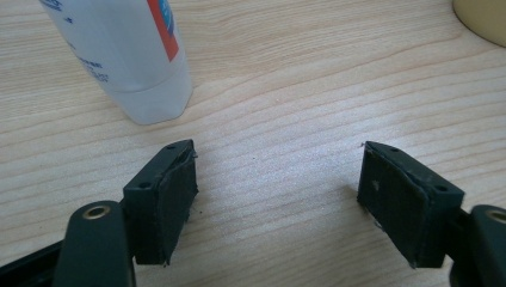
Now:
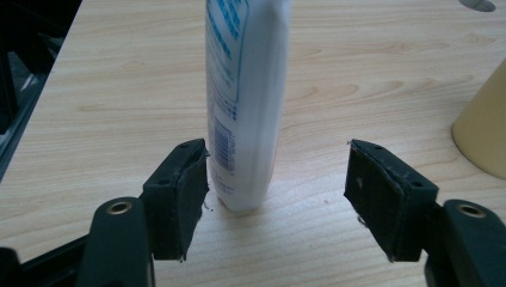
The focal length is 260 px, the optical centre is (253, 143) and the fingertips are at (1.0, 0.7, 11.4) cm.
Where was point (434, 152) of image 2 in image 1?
[431, 30]
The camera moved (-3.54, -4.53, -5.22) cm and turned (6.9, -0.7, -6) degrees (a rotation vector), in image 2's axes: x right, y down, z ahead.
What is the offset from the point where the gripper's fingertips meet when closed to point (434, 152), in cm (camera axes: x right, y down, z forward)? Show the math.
Match in image 1: (431, 30)
Lens distortion: small
Corrected for the turn = (431, 30) rotated by (-6.9, 0.7, 6) degrees = (438, 83)
Parallax in y = 83 - 152 = -69 px
Pixels from centre = 83 - 143 = -60 px
Depth = (focal length * move down - pixels from centre * move ahead) / parallax = (260 * (-4.53) - (-60) * (-5.22)) / (-69) = (-1177.8 - 313.2) / (-69) = -1491 / (-69) = 21.6 cm
Right of the camera: about 15.3 cm
Down from the camera: about 0.7 cm
From the fingertips = (right, down, depth) - fingertips = (15.3, 0.7, 21.6) - (1.0, 0.7, 11.4) = (14.3, 0.0, 10.2) cm
Between the fingers? no
